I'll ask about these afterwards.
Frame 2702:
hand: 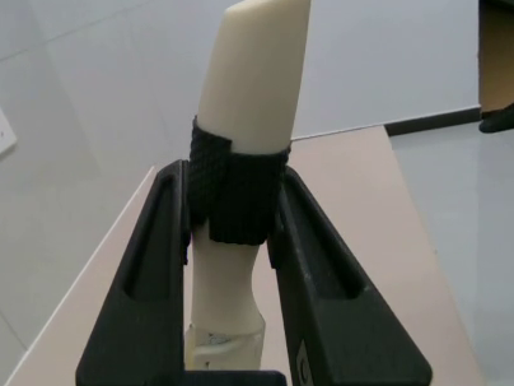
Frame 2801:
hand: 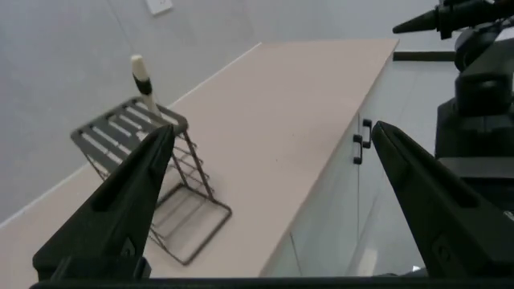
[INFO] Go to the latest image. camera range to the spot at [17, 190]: 59.0 cm
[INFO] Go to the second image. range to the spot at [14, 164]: 58.5 cm
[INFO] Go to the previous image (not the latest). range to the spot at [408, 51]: 225.6 cm
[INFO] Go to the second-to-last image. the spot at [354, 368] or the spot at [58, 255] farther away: the spot at [58, 255]
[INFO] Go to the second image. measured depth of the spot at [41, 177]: 62.8 cm
